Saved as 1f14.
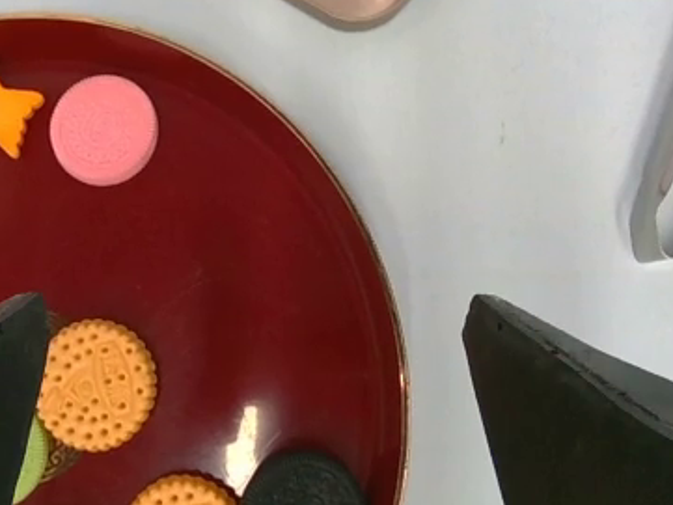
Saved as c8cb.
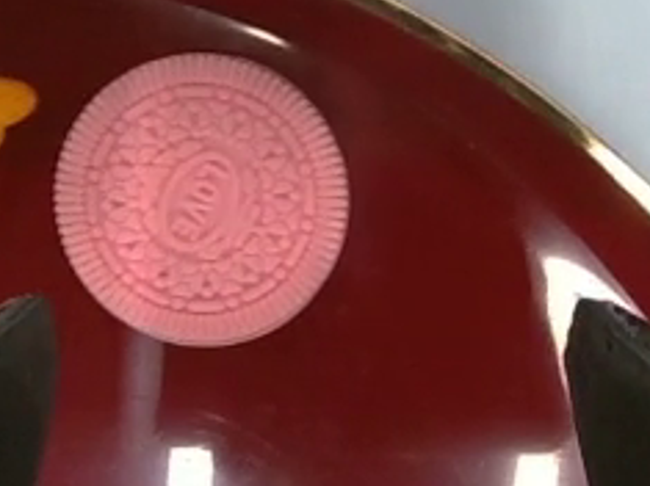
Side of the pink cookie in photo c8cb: left.
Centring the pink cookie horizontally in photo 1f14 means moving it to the right.
